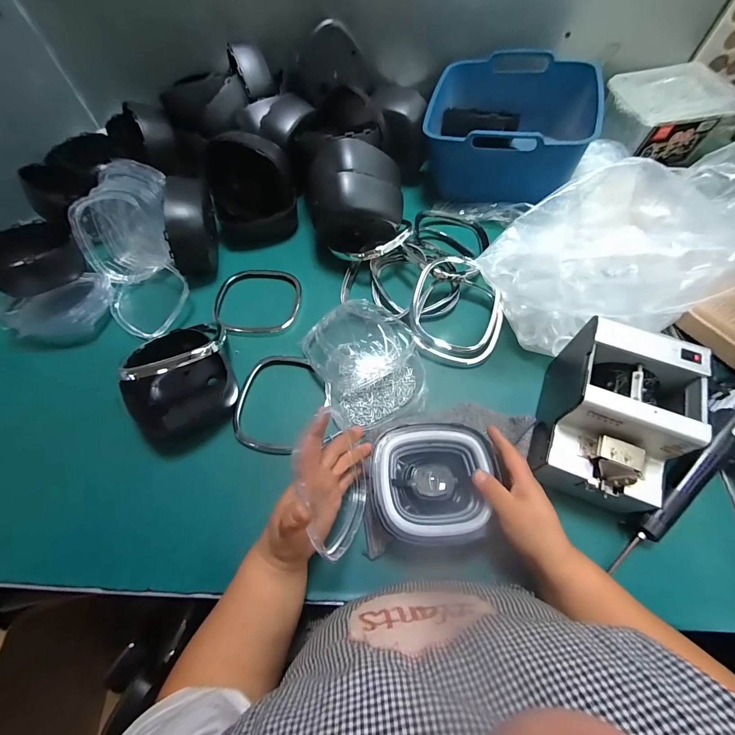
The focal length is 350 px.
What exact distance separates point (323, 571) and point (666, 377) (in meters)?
0.47

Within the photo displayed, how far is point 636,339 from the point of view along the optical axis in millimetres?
407

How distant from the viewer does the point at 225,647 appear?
342 mm

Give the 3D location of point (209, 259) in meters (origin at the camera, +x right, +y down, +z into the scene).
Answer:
(-0.278, -0.190, 0.619)

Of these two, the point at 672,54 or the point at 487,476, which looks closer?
the point at 487,476

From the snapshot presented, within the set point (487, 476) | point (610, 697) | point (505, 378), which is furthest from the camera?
point (505, 378)

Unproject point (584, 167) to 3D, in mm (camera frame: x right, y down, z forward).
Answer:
(432, -399, 699)

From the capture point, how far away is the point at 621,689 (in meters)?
0.20

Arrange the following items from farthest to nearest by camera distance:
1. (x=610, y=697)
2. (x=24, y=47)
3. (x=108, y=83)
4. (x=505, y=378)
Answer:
(x=108, y=83) > (x=24, y=47) > (x=505, y=378) > (x=610, y=697)

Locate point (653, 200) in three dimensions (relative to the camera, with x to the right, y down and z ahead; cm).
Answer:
(35.8, -20.9, 44.0)

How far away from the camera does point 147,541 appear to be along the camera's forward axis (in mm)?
930

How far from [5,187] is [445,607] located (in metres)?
1.10

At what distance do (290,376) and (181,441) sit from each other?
0.20 metres

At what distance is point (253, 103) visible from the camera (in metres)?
0.68

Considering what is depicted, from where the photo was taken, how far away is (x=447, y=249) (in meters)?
0.66

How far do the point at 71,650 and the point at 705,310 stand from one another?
1.41 m

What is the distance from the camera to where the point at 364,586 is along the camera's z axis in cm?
42.9

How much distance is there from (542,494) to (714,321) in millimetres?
410

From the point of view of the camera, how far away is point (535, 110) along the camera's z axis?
77.0cm

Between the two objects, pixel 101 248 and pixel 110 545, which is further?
pixel 110 545

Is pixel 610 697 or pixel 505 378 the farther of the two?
pixel 505 378

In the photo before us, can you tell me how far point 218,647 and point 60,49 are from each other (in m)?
1.23

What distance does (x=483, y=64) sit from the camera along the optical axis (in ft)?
2.41
